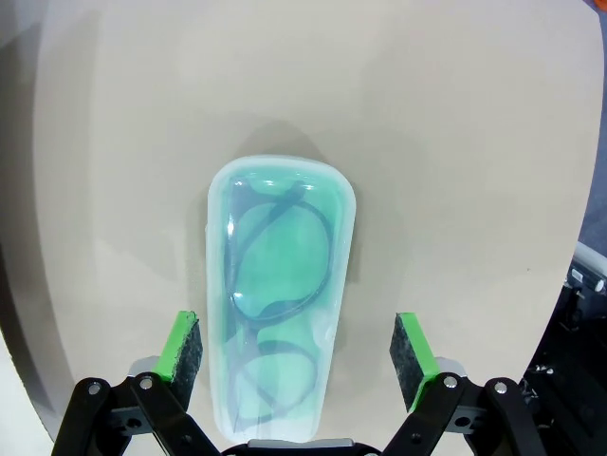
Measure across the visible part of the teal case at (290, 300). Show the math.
Real size ~ 6.7 cm
Opposite edges: (205, 296), (341, 303)
Size in the image = sqrt((341 - 205)**2 + (303 - 296)**2) = 136 px
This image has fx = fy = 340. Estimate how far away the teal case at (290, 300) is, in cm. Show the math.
Distance from the camera = focal length * real size / size in the image = 340 * 6.7 / 136 = 16.8 cm
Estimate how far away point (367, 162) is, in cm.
15.7
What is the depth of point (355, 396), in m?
0.205
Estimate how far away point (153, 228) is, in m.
0.162
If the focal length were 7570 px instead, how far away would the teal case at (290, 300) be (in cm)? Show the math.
Distance from the camera = focal length * real size / size in the image = 7570 * 6.7 / 136 = 372.9 cm
